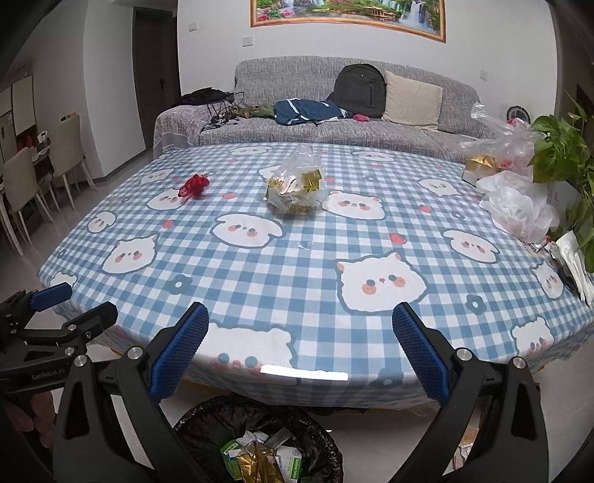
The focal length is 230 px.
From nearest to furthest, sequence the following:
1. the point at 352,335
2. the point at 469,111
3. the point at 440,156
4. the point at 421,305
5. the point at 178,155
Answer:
the point at 352,335
the point at 421,305
the point at 178,155
the point at 440,156
the point at 469,111

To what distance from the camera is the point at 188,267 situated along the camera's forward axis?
0.252 metres

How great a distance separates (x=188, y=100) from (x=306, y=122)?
744 mm

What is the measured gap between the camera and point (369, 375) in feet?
0.526

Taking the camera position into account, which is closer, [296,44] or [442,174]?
[442,174]

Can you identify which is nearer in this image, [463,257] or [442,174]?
[463,257]

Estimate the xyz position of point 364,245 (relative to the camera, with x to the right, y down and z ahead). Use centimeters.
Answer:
(7.8, 0.4, 28.3)

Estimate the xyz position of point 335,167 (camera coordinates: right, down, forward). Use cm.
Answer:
(7.0, -16.2, 47.8)

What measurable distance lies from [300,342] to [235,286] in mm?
93

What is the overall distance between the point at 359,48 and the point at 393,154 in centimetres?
134.8

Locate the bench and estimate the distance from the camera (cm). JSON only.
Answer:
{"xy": [297, 268], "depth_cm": 25.4}

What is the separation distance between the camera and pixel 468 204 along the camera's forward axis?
38.0cm

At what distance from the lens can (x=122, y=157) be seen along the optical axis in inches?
79.30

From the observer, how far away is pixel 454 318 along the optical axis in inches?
7.63

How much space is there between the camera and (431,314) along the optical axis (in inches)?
7.89

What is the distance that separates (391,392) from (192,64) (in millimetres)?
2326

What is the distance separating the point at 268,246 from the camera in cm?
28.2

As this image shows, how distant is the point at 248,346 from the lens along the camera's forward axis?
0.181m
